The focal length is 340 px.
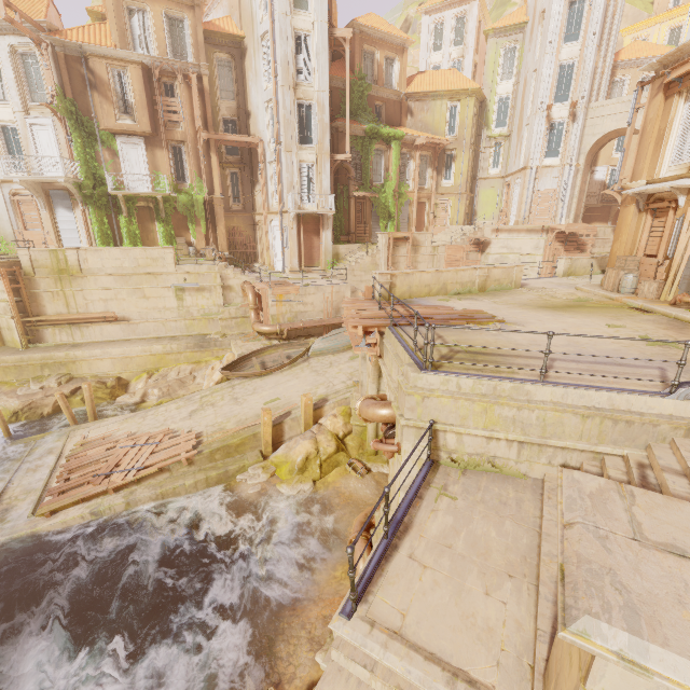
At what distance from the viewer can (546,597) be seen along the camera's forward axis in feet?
14.6

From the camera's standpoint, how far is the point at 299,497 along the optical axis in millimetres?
12844

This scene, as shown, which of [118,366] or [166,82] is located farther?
[166,82]

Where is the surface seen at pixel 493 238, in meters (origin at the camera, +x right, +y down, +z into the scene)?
(12.60, -9.03, 29.33)

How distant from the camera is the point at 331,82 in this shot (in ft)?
92.5

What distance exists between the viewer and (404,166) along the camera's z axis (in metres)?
31.5

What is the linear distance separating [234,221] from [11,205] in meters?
14.3

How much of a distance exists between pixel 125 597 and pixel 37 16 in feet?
99.9

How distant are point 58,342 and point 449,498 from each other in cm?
2458

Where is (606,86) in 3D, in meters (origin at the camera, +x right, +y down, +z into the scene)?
(21.99, -21.72, 29.02)

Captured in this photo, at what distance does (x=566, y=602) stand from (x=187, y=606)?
37.2 ft

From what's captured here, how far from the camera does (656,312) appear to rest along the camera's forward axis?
39.2 ft

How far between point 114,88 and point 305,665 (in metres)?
31.2

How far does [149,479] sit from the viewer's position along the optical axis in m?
13.1

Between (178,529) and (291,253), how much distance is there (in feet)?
63.6

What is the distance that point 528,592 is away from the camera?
15.3 ft

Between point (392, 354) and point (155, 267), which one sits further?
point (155, 267)

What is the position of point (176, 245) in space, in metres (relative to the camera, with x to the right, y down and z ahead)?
(-12.56, -7.43, 25.69)

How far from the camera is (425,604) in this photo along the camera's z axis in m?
4.52

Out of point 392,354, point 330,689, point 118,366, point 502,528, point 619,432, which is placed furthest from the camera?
point 118,366

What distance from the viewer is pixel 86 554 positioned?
451 inches

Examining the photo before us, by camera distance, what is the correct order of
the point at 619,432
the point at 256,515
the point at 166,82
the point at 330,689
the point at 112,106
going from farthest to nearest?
1. the point at 166,82
2. the point at 112,106
3. the point at 256,515
4. the point at 619,432
5. the point at 330,689

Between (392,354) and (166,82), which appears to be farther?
(166,82)
